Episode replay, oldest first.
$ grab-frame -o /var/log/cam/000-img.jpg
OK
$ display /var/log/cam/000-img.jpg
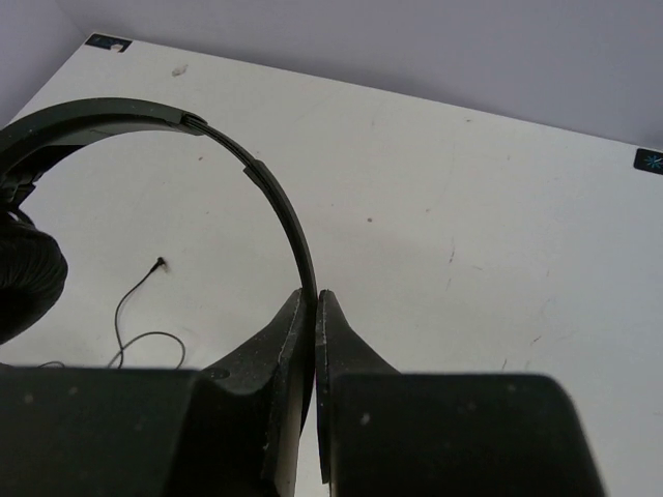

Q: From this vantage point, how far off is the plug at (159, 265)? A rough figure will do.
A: Approximately 545 mm
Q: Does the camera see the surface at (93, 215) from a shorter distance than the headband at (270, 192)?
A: Nope
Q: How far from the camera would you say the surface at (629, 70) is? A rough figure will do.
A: Approximately 441 mm
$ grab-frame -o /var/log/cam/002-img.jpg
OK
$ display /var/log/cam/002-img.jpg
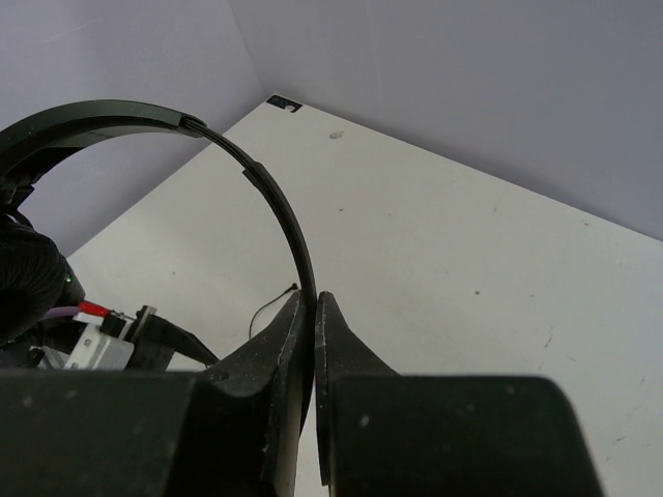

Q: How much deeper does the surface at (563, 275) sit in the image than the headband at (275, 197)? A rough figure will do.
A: Approximately 453 mm
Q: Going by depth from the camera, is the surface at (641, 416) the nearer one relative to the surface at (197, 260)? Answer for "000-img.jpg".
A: Yep
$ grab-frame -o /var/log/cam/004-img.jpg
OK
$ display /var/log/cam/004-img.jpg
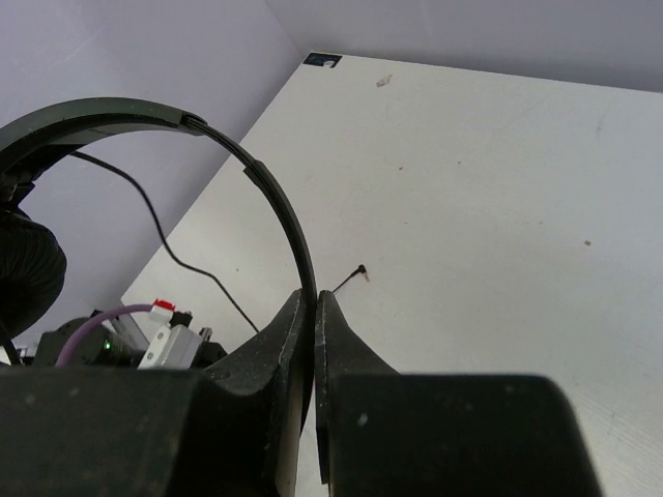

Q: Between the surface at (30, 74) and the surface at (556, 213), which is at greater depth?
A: The surface at (30, 74)
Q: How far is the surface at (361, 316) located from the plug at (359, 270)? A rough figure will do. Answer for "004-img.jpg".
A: Approximately 70 mm
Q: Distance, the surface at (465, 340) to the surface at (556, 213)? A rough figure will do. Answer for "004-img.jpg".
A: Approximately 189 mm
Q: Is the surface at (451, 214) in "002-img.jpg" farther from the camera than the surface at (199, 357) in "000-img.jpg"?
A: Yep
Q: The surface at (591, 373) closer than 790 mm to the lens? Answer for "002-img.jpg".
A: Yep
